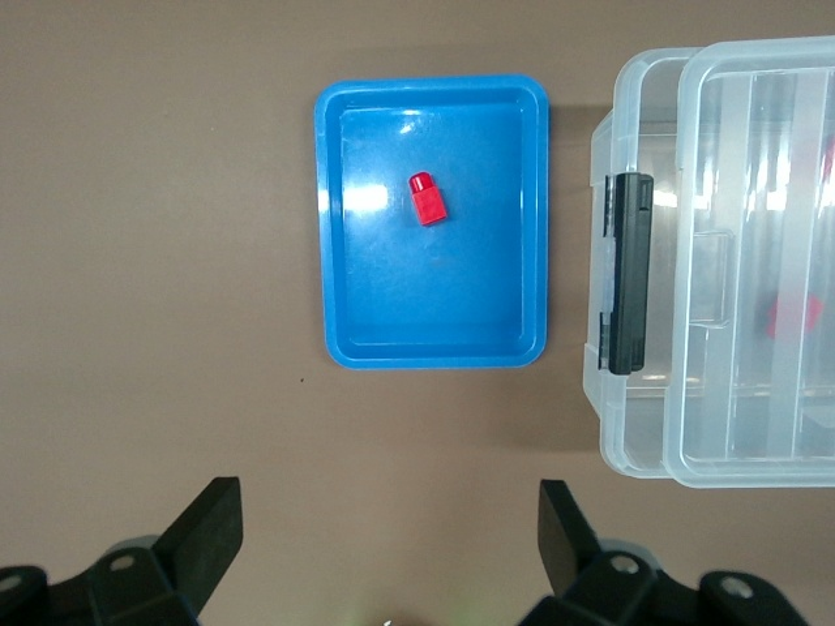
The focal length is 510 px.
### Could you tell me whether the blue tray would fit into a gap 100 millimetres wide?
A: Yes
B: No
B

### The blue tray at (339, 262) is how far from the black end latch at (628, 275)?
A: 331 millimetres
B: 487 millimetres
A

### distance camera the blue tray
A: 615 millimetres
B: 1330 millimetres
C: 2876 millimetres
A

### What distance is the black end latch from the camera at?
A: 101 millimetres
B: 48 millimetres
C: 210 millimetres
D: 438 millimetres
D

